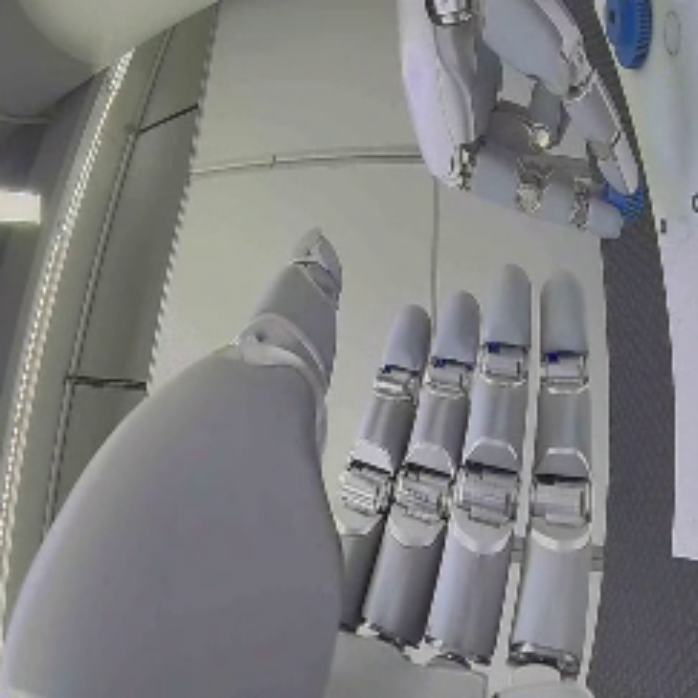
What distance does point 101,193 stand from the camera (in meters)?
1.796

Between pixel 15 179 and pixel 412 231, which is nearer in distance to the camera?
pixel 412 231

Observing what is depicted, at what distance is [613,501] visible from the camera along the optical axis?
11.78 inches

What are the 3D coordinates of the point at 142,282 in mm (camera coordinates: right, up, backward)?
(-967, 271, -1662)

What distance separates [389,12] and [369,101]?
33.2 cm

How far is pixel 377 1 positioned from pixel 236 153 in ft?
2.184

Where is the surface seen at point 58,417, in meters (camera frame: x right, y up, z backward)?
(-1.391, -0.241, -1.516)

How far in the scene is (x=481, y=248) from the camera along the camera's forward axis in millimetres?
931

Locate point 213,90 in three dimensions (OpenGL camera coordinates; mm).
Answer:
(-491, 818, -1338)

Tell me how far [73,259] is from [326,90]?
142.6 centimetres

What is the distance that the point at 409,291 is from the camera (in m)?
0.959

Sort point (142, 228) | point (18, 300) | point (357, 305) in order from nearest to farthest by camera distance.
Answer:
point (357, 305)
point (18, 300)
point (142, 228)

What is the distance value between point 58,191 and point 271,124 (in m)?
1.140

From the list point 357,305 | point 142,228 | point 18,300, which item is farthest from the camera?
point 142,228

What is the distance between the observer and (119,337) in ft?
5.378

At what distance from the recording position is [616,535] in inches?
11.17

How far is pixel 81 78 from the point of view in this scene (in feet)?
5.215

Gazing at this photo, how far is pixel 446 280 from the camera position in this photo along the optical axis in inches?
36.86

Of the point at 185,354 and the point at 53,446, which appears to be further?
the point at 53,446

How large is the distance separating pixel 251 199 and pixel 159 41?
1787mm

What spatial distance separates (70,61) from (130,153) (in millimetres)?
555

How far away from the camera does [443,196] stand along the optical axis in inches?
38.78

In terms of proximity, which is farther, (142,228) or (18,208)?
(142,228)
